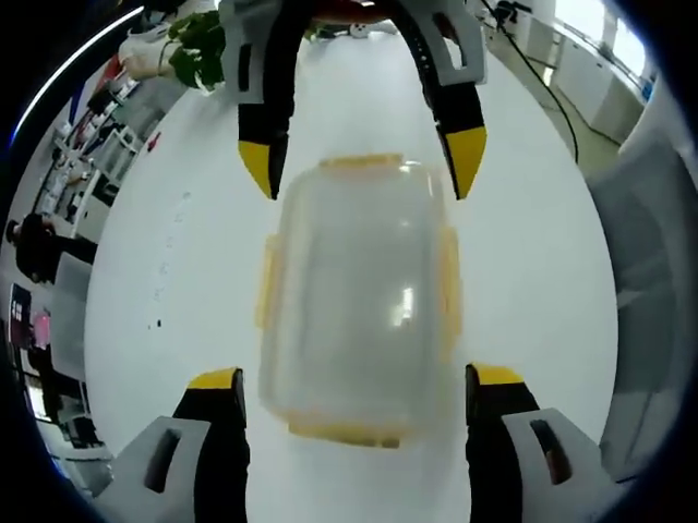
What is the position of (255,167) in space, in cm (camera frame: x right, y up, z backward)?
(-6.1, 6.0, -12.6)

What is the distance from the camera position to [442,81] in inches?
2.87

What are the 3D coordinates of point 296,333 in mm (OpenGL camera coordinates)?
(-53, -65, -201)

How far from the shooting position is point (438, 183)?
220 mm

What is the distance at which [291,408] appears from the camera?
0.179m

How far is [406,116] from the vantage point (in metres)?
0.262

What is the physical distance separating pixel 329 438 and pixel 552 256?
0.909ft

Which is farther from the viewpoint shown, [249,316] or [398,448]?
[249,316]

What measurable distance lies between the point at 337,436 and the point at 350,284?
0.465 ft

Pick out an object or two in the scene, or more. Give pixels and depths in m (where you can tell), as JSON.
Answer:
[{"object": "green plant", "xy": [196, 50]}, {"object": "seated person", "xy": [38, 244]}, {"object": "grey chair", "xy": [649, 283]}, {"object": "white table", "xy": [534, 274], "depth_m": 0.172}, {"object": "clear plastic food container", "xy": [354, 294]}]

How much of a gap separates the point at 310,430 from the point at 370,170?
10.72 inches

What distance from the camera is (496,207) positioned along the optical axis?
0.653 ft

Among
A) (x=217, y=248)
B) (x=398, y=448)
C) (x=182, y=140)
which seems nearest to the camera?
(x=398, y=448)

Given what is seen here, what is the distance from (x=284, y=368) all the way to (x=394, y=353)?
10.2 cm

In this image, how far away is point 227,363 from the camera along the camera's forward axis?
0.204 m

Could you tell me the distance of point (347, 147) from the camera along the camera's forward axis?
0.851 ft

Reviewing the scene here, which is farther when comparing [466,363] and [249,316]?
[249,316]

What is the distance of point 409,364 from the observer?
0.174m
